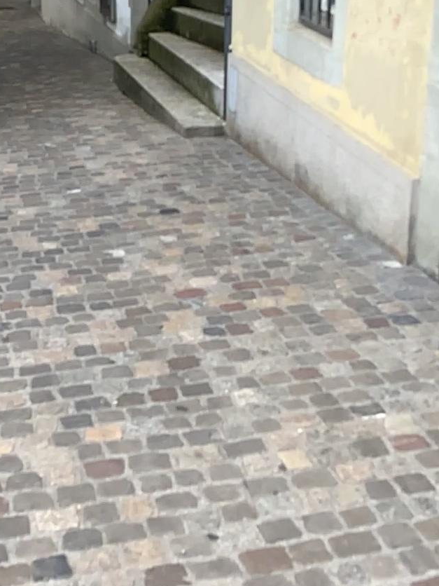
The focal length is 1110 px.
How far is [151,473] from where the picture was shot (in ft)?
9.29

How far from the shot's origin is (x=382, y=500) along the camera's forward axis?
2.68 m

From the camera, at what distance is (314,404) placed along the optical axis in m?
3.18

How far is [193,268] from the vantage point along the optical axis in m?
4.28

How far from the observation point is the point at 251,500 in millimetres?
2697

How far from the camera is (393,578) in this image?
2386mm

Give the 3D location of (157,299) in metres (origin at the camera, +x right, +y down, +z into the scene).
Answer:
(-0.23, 0.02, 3.98)

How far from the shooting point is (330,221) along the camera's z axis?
4.83m

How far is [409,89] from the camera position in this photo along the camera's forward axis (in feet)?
13.6

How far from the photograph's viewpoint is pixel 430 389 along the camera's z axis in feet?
10.7
